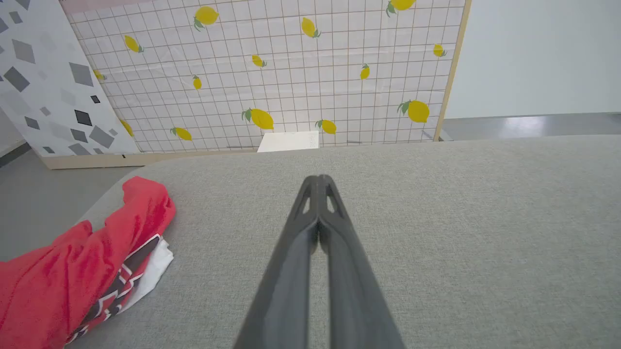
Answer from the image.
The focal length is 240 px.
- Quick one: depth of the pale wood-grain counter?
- can't see any pale wood-grain counter
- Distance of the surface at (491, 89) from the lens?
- 101.2 cm
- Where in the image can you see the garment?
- (82, 271)
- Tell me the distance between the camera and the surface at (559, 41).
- 88.3 cm
